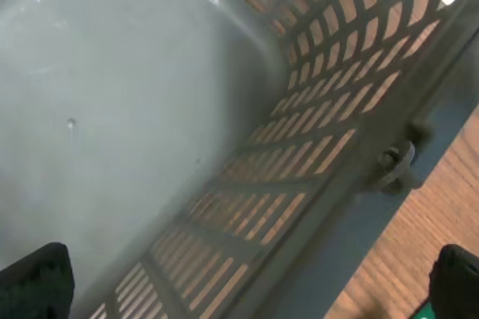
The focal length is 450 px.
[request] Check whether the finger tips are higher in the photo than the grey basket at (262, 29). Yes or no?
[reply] No.
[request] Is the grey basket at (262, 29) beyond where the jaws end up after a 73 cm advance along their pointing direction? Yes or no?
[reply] no
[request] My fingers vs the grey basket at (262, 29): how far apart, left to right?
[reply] 1.3 cm right, more or less.
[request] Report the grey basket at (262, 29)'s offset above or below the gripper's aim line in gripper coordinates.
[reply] Shift 4.1 cm down.
